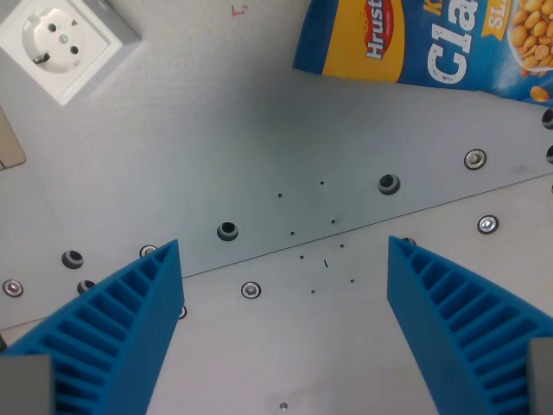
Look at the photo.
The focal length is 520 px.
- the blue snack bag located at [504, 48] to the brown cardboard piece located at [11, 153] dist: 37 cm.
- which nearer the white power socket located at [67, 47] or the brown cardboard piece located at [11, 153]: The white power socket.
